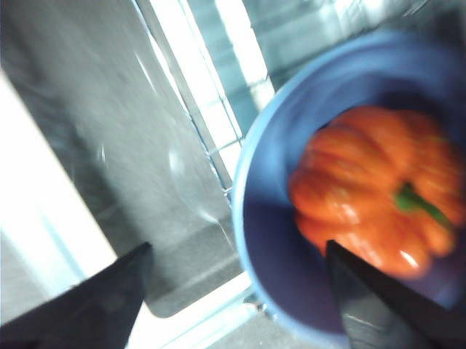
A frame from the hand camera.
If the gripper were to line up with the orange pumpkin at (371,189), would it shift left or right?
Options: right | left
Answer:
right
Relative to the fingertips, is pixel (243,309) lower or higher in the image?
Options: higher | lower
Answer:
lower
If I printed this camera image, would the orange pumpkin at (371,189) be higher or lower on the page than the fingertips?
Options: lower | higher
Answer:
higher
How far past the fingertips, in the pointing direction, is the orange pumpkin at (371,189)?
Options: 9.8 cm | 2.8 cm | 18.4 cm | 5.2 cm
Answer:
5.2 cm
